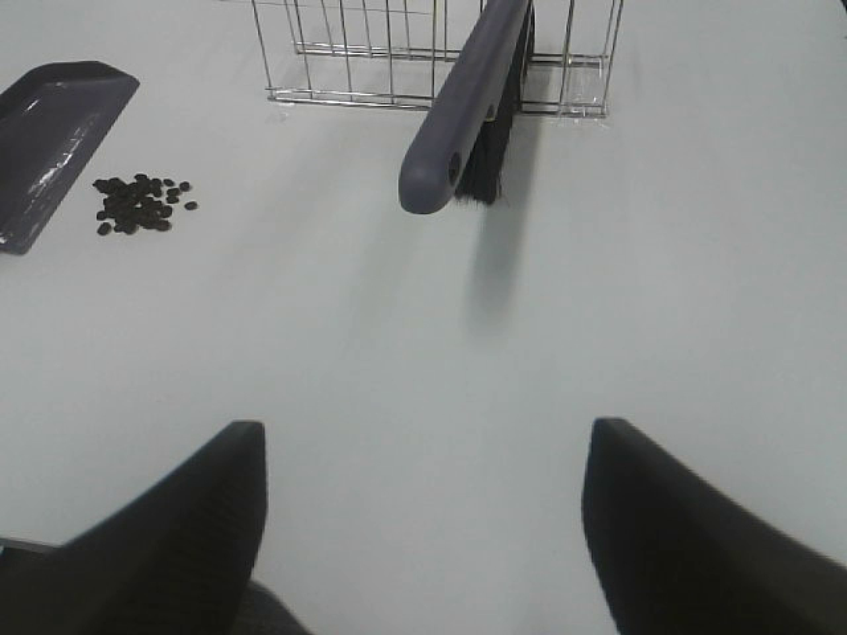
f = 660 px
[INFO] approach-axis distance from the jaw tips to the brush handle at pixel (x=466, y=102): 277 millimetres.
[INFO] Camera frame vertical offset sign from the gripper axis for the brush handle at pixel (x=466, y=102): Up.
[INFO] lateral correction for the brush handle at pixel (x=466, y=102): Right by 29 millimetres.
